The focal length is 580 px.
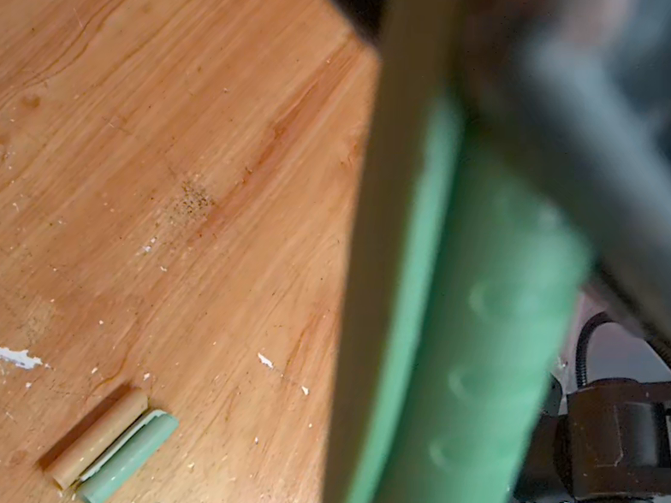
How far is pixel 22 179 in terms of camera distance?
1.075 feet

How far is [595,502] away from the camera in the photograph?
1.141 ft

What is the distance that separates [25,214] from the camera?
322 millimetres

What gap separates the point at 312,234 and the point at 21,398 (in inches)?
8.34

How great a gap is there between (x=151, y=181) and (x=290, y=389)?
150 mm

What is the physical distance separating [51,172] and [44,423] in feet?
0.427

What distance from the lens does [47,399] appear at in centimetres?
29.5

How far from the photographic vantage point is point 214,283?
37.0 cm

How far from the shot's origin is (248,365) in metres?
0.364

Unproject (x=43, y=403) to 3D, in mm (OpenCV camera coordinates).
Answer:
(-146, 73, 294)

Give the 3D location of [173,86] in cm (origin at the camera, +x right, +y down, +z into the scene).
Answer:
(-10.5, -9.9, 40.3)

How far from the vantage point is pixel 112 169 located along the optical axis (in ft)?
1.177

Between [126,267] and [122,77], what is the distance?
11.8cm

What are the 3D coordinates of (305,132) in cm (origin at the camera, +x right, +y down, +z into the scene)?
(-2.1, -8.3, 45.6)

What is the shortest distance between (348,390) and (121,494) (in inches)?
11.64

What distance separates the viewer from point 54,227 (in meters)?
0.328

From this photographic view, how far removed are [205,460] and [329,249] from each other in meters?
0.169

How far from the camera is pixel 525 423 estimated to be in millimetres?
47
